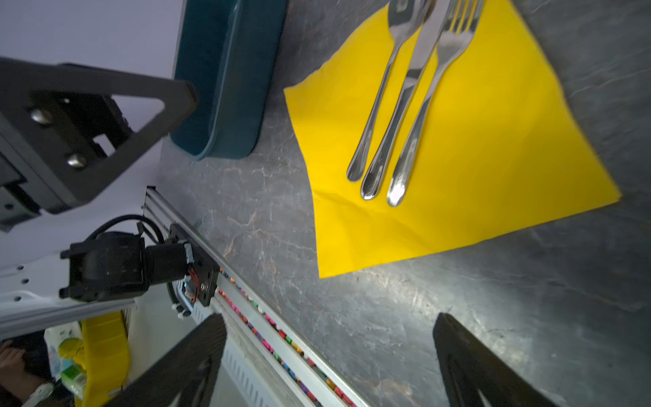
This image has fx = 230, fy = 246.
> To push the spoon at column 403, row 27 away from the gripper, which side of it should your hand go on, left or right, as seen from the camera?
left
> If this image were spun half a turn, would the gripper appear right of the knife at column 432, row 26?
yes
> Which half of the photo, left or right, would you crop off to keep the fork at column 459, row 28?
left
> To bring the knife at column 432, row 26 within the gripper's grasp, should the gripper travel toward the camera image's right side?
yes
